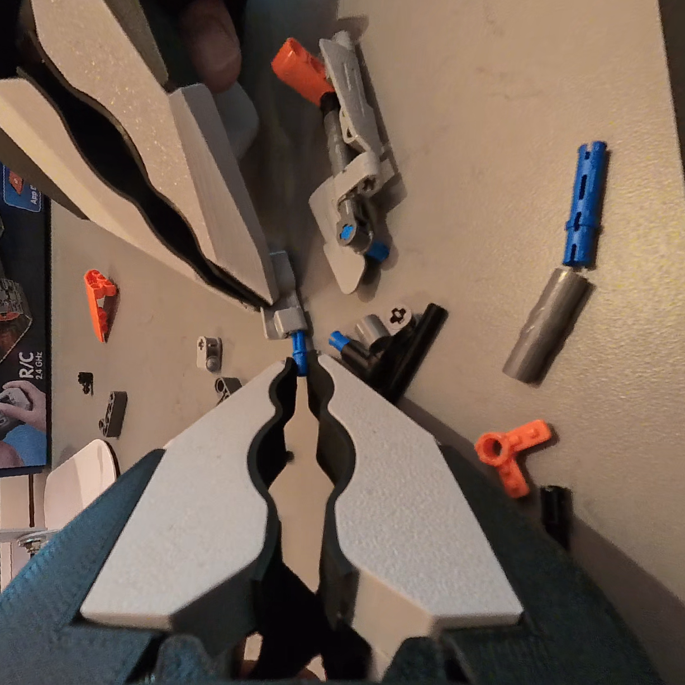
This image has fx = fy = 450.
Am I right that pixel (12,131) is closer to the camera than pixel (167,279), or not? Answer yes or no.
Yes.

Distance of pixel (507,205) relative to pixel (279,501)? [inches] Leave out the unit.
5

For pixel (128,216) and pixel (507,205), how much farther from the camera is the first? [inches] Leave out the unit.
1

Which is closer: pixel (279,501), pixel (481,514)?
pixel (481,514)

